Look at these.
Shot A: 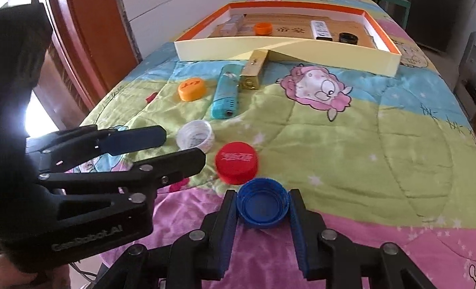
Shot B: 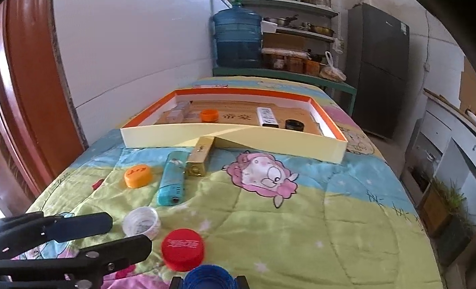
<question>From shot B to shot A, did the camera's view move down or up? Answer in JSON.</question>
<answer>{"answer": "down"}</answer>
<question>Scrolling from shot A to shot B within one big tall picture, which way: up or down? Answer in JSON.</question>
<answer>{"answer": "up"}</answer>
